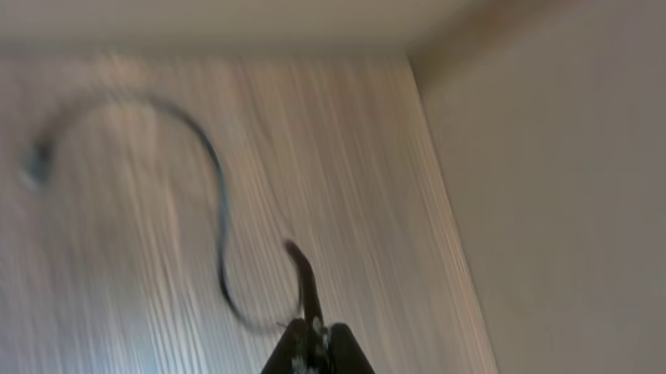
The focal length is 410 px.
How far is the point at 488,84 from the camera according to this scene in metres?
0.522

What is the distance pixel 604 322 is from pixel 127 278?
49.6 centimetres

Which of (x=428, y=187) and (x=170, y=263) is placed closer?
(x=170, y=263)

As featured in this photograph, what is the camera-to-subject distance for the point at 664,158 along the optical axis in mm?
382

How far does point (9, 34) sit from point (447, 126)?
0.507 meters

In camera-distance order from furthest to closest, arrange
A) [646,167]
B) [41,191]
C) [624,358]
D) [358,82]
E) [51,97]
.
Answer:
[358,82] > [624,358] > [646,167] > [51,97] > [41,191]

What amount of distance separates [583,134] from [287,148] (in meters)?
0.324

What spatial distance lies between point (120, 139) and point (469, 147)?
425mm

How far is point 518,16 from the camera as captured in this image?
1.569 feet

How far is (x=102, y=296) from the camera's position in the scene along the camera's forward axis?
34.6 centimetres

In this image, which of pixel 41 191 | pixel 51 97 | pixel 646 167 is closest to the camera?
pixel 41 191

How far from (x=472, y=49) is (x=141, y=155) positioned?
1.380 feet

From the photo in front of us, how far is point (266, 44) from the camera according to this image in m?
0.497

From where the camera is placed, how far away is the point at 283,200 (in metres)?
0.458

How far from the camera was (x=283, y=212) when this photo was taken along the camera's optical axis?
45.4cm

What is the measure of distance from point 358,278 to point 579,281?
0.251 metres

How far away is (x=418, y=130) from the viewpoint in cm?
59.4

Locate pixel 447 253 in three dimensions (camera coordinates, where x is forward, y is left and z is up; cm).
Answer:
(56.1, -15.8, -9.3)

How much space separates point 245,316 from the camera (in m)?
0.403

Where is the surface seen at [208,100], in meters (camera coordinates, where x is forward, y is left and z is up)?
(0.443, 0.136, 0.094)

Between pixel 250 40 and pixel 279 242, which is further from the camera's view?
pixel 250 40

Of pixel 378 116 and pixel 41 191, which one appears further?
pixel 378 116

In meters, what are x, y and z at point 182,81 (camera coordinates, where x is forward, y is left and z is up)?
(0.433, 0.161, 0.112)
